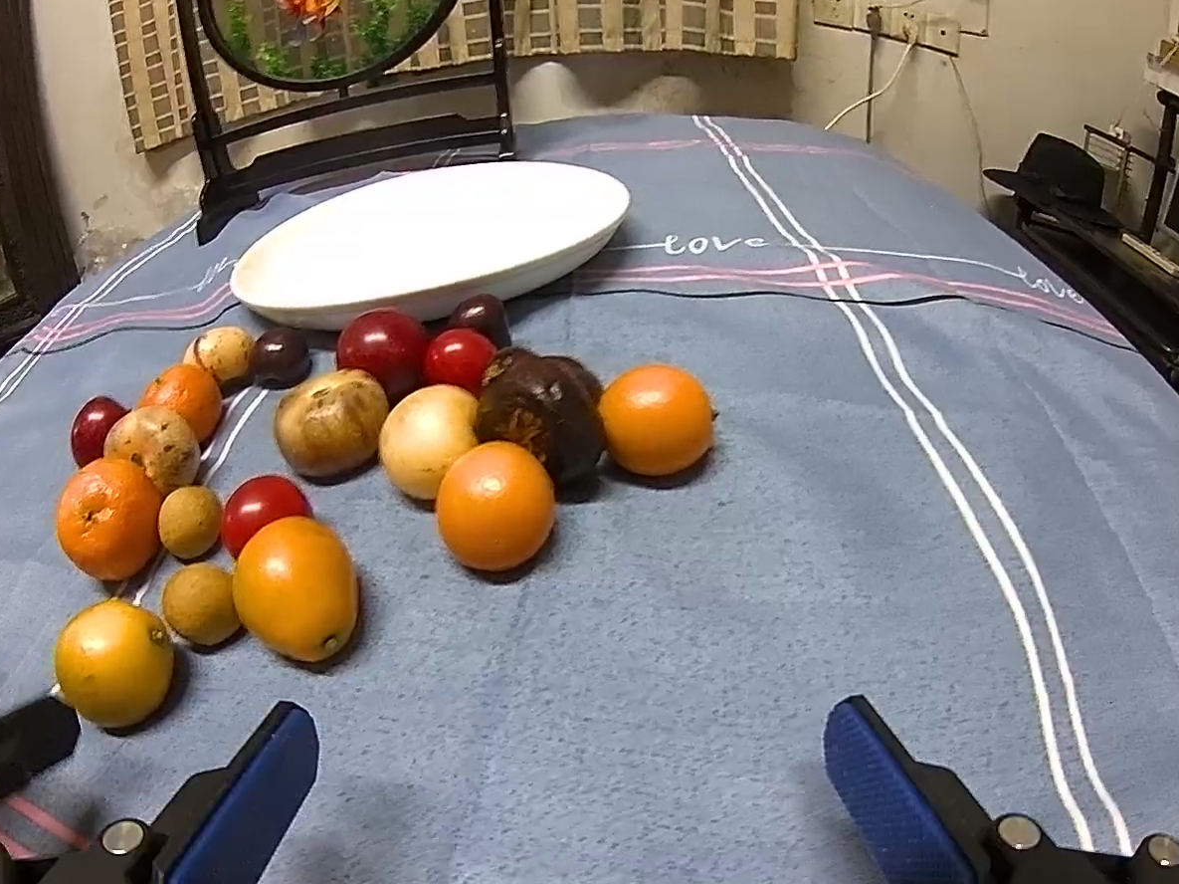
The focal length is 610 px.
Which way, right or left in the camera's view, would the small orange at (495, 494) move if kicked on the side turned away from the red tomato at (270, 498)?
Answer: left
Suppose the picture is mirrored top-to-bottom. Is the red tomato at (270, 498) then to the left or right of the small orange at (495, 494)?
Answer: left
